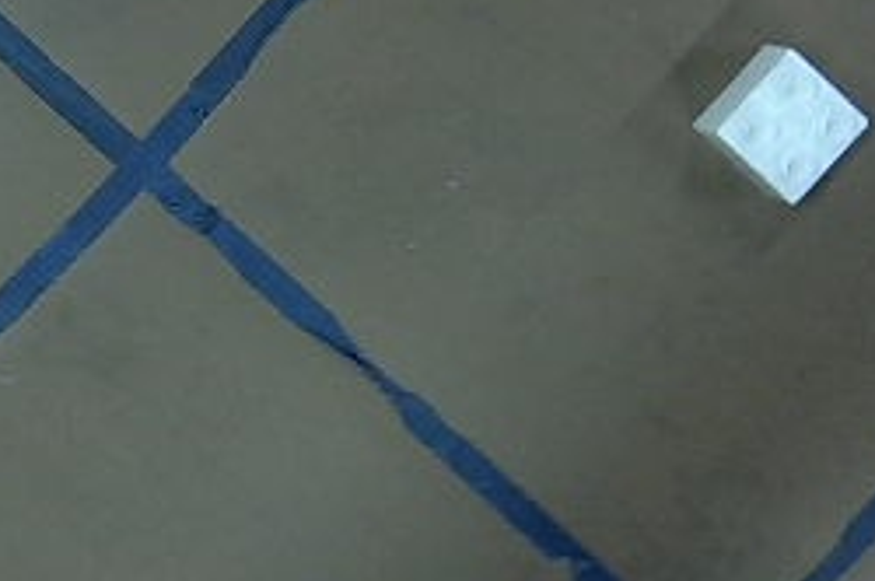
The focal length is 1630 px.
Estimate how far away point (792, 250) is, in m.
0.484
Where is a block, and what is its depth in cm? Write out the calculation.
Position in the image: (775, 120)
Opposite edges: (736, 81), (829, 166)
Span in pixels = √((829 - 736)² + (166 - 81)²) = 126 px
Physical span ≈ 3.6 cm
Depth = focal length · physical span / span in pixels = 1630 · 3.6 / 126 = 46.6 cm
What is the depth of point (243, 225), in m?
0.474
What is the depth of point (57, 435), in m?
0.478
